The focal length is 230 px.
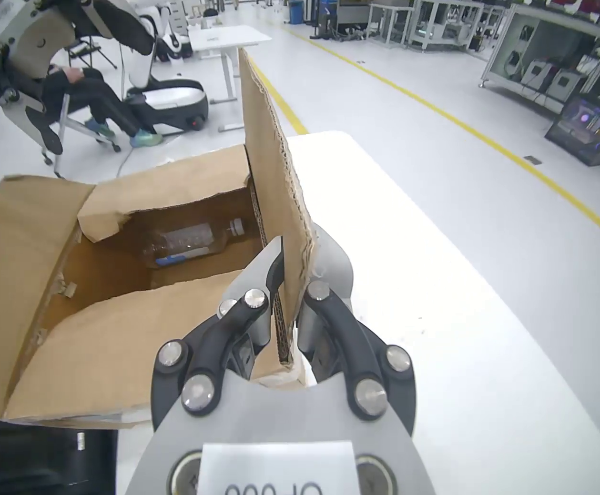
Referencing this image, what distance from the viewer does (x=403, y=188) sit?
1449 mm

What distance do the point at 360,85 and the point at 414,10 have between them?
7.232 ft

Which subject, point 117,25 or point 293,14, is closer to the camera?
point 117,25

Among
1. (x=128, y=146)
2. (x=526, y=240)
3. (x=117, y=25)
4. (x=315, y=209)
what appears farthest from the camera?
(x=128, y=146)

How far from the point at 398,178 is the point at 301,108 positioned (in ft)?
4.054

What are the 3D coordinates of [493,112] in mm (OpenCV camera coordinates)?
(1896, -1316, 2109)

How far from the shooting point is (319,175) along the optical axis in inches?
22.45

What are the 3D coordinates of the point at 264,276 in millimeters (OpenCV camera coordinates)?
(-16, 13, 98)

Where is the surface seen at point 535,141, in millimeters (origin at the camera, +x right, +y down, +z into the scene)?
(2002, -897, 1813)

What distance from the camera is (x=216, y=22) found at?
2.917 metres

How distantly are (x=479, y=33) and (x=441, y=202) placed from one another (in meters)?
4.416

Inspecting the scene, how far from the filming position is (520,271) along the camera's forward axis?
1097 mm

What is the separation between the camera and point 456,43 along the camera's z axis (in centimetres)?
338.6

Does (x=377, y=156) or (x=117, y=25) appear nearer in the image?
(x=117, y=25)

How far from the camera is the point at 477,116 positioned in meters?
2.052

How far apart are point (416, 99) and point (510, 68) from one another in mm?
1152

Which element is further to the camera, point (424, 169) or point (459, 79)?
point (459, 79)

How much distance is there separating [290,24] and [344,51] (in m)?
2.064

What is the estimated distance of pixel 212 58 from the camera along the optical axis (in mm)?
3162

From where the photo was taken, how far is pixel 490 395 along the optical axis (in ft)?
0.958

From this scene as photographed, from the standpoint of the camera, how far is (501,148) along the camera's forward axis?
5.681 feet

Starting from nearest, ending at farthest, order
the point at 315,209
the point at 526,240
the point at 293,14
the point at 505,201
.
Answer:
the point at 315,209
the point at 526,240
the point at 505,201
the point at 293,14

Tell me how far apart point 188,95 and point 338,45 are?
10.414 feet
